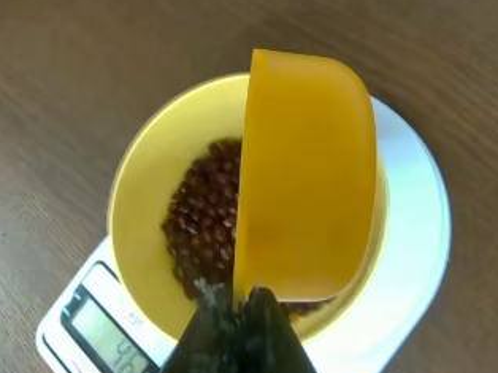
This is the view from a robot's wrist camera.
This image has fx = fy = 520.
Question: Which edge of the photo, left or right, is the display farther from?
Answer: right

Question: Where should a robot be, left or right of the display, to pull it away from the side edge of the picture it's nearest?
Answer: right

